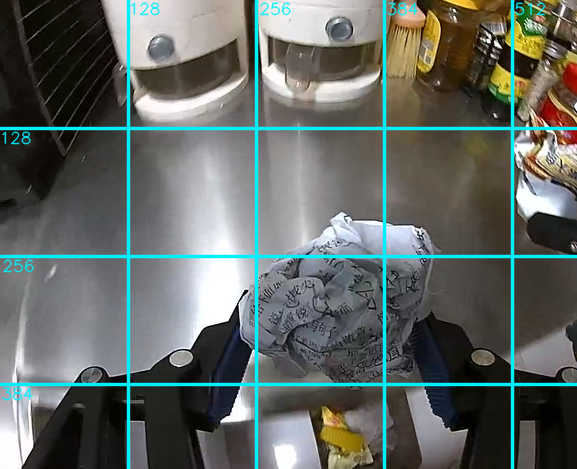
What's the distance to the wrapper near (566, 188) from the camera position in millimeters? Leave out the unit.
120

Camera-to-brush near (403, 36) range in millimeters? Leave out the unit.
321

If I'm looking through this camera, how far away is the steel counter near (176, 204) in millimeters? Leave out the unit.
264

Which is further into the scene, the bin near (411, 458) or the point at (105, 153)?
bin near (411, 458)

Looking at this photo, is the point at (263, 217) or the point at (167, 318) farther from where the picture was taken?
point at (263, 217)

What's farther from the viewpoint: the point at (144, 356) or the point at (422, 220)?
point at (422, 220)

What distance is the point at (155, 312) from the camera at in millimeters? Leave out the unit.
210

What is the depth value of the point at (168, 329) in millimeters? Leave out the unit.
203

